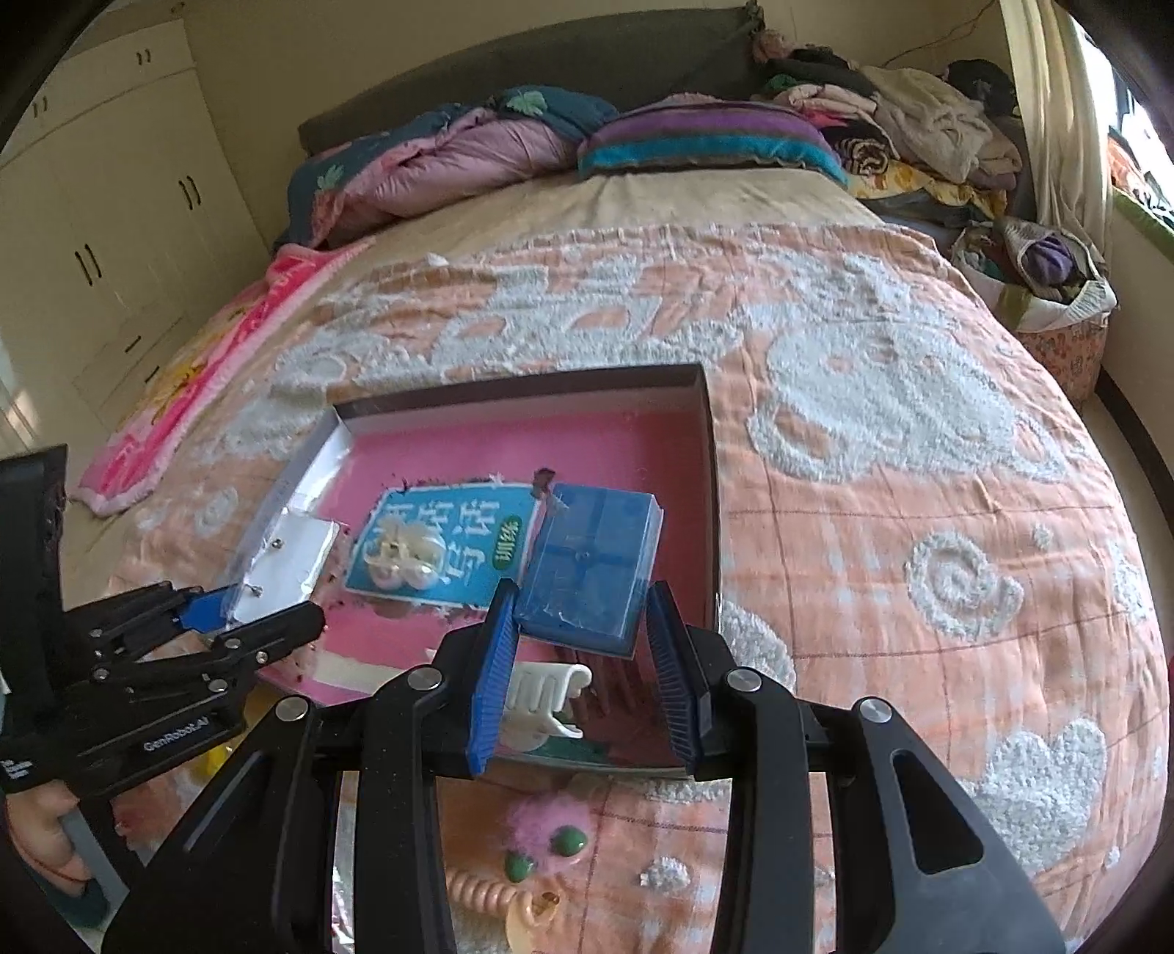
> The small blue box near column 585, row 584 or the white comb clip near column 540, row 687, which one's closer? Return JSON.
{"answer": "small blue box"}
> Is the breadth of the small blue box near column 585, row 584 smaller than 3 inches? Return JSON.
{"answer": true}
